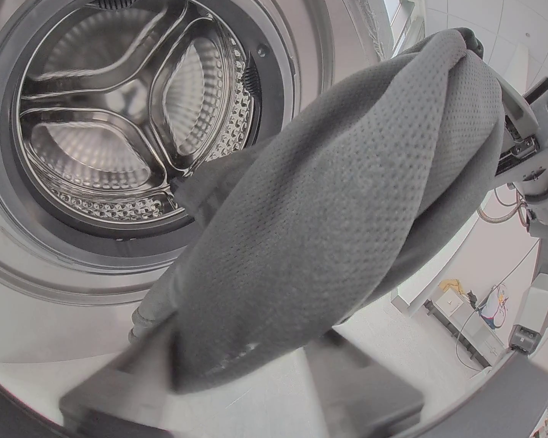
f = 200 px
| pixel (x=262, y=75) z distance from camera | 200 millimeters |
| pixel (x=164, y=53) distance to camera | 270 millimeters |
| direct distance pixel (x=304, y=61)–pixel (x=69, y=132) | 437 millimeters |
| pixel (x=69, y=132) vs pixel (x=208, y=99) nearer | pixel (x=69, y=132) |
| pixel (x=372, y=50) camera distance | 245 millimeters |
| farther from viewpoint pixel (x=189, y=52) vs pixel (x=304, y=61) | pixel (x=189, y=52) |
